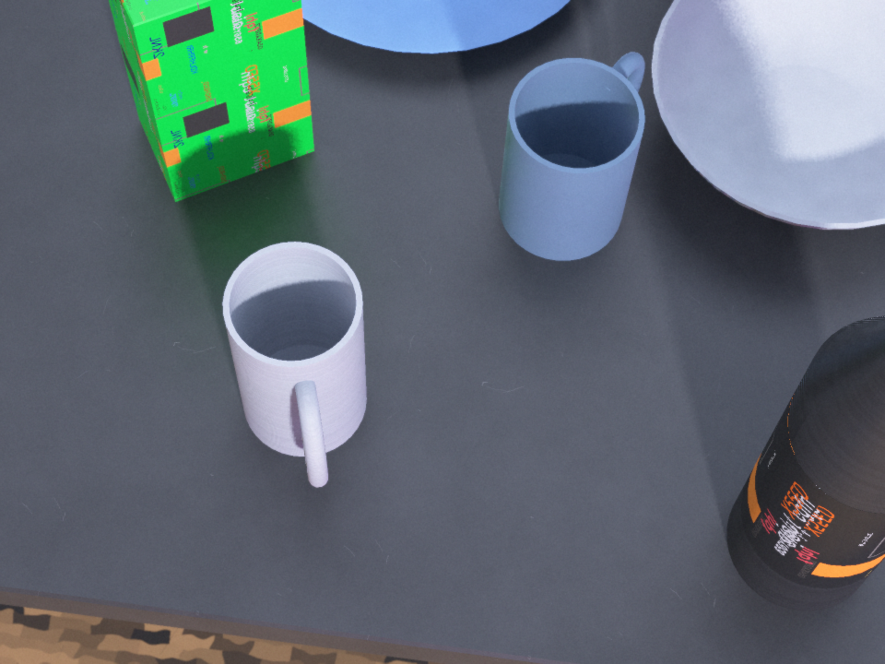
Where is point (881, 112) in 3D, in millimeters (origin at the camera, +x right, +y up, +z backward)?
(256, 128, -971)

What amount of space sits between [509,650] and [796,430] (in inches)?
8.12

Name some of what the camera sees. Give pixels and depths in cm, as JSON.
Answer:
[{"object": "mug", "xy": [298, 324], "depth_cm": 87.5}]

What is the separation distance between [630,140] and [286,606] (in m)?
0.304

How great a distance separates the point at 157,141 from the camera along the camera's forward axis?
0.902m

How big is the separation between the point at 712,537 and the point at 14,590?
1.173 feet

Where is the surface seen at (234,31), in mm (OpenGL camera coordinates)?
(-103, 149, -825)

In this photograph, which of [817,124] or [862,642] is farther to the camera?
[817,124]

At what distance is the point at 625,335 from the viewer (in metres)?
0.910

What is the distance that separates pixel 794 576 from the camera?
805 millimetres

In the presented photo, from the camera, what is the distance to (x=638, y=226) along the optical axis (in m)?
0.940

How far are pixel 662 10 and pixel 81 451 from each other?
0.432 m

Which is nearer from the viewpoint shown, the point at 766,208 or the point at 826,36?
the point at 766,208

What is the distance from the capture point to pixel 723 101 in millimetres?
971

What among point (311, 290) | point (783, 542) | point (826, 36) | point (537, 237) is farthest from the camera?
point (826, 36)

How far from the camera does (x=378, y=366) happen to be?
898 mm

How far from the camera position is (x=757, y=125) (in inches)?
38.01

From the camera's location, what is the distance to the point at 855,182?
0.950 metres
